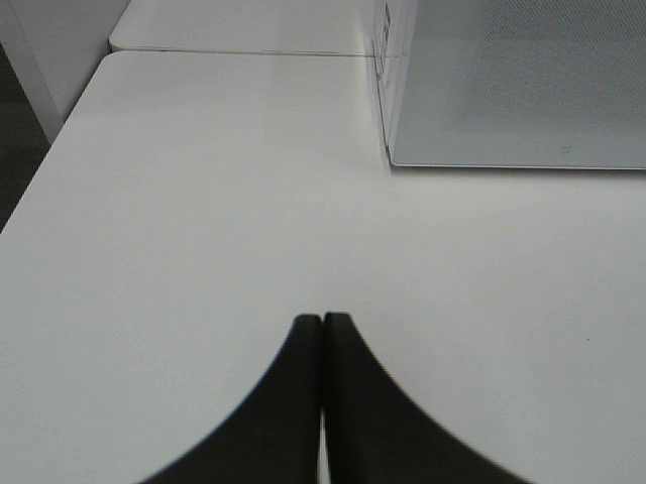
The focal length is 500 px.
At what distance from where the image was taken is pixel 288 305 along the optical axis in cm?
41.5

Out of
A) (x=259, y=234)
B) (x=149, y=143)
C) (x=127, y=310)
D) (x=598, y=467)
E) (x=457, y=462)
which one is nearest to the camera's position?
(x=457, y=462)

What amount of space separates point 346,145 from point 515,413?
319 millimetres

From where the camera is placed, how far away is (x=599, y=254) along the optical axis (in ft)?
1.511

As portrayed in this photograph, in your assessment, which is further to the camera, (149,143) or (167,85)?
(167,85)

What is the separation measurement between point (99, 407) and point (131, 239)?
0.514ft

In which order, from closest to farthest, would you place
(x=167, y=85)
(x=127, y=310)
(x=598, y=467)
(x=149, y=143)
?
(x=598, y=467)
(x=127, y=310)
(x=149, y=143)
(x=167, y=85)

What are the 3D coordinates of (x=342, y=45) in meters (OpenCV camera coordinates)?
(0.030, -0.246, 0.706)

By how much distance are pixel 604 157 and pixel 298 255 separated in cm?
32.7

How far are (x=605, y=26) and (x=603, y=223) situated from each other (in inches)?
7.24

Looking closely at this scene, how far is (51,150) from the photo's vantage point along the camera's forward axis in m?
0.542

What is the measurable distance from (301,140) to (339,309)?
224 millimetres

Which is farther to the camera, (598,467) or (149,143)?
(149,143)

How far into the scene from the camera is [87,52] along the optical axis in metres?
0.642

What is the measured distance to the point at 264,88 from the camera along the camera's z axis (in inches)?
24.81

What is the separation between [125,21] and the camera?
2.408 feet

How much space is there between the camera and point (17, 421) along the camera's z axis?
13.66 inches

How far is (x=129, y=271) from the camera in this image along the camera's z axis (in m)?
0.435

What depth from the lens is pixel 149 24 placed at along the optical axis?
732 mm

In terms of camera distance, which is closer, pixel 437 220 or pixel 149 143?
pixel 437 220

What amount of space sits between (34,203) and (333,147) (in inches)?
12.06

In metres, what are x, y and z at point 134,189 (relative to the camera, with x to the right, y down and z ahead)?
(-0.188, -0.031, 0.505)

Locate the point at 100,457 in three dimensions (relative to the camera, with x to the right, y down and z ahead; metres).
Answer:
(-0.146, 0.157, 0.332)
